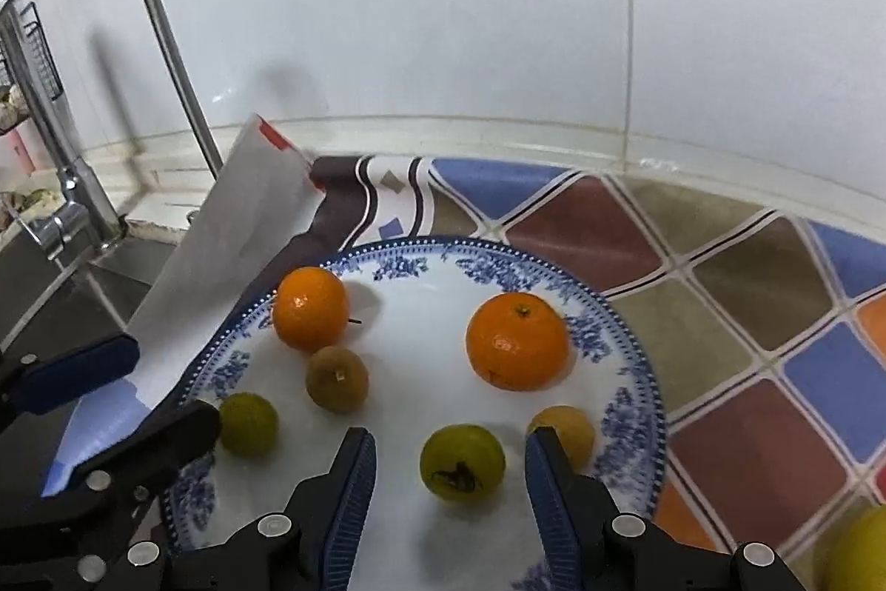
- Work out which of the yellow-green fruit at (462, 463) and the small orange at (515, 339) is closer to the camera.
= yellow-green fruit
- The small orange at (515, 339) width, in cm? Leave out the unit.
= 4.1
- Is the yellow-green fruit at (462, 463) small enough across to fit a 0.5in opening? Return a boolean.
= false
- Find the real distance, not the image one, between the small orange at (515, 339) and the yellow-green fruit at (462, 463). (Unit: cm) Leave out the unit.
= 5.3
